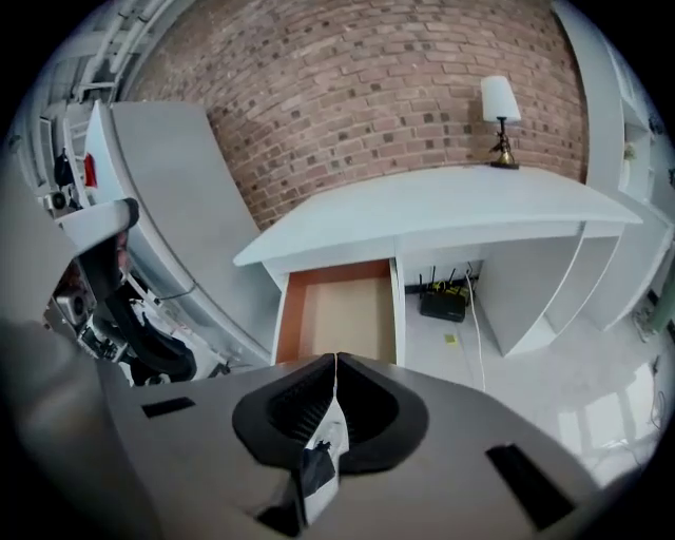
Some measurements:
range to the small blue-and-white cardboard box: can't see any small blue-and-white cardboard box
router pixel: (442, 303)
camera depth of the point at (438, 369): 0.641 metres
